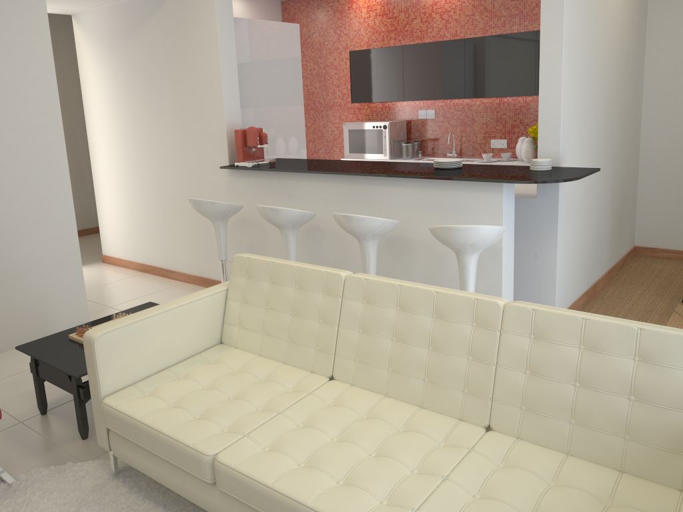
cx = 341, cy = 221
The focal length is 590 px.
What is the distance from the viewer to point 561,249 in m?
4.28

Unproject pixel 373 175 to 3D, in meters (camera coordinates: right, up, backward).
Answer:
(0.22, 0.33, -4.17)

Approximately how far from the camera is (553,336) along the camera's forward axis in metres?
2.18

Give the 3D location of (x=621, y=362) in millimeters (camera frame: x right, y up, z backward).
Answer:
(968, -488, -2039)

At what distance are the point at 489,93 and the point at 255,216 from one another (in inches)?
121

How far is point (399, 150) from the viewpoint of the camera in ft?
24.6

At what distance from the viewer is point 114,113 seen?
20.3ft

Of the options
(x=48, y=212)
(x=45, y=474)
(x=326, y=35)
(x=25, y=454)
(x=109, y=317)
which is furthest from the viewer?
(x=326, y=35)

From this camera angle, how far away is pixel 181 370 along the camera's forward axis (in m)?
2.96

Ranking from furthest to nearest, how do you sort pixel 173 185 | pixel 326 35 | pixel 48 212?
pixel 326 35 → pixel 173 185 → pixel 48 212

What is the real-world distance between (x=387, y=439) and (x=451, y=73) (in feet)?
17.3

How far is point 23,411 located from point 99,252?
414 cm

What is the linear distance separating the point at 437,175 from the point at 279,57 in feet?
8.66

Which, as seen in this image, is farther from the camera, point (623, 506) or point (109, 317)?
point (109, 317)

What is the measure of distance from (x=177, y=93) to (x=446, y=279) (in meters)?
3.11

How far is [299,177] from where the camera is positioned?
4756mm

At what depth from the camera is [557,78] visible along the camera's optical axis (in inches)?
157

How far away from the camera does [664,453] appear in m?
1.93

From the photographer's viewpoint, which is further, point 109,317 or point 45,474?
point 109,317

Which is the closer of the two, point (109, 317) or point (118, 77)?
point (109, 317)

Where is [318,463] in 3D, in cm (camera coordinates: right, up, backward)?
(-8, -88, -215)

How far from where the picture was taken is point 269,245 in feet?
16.8

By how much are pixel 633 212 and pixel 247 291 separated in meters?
4.57
